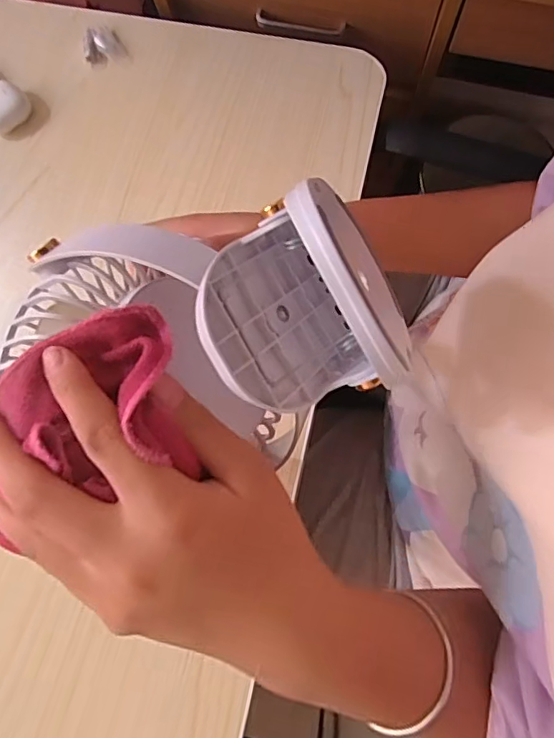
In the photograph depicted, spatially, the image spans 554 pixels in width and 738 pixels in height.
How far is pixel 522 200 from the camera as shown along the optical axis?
1.264 feet

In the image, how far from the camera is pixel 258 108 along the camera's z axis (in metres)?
0.48

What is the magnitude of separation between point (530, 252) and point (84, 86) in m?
0.45

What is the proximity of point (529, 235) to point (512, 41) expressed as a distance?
314 mm

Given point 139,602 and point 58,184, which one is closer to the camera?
point 139,602

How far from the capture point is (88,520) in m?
0.24

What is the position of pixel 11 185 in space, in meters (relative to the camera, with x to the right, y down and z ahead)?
(-0.245, -0.182, 0.506)

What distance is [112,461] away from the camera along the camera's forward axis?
233mm

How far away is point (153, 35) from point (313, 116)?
0.18 meters

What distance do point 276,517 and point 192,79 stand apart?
16.86 inches

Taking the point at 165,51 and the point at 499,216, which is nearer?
the point at 499,216

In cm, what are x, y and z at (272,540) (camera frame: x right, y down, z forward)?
(0.2, 6.7, 25.6)

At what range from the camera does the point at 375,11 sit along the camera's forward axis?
1.535ft

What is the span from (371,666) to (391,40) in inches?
21.34

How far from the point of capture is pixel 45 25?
501 millimetres

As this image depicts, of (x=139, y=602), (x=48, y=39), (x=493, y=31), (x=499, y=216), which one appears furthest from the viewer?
(x=48, y=39)

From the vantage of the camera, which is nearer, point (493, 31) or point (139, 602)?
point (139, 602)

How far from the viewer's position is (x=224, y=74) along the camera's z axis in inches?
18.80

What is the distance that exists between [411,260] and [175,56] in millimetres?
325

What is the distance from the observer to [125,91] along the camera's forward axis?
495 millimetres

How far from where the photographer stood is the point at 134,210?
0.52 metres

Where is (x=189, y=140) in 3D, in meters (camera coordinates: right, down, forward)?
(-0.085, -0.235, 0.505)

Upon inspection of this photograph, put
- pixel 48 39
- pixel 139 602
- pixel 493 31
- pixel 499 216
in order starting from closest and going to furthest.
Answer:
pixel 139 602 → pixel 499 216 → pixel 493 31 → pixel 48 39
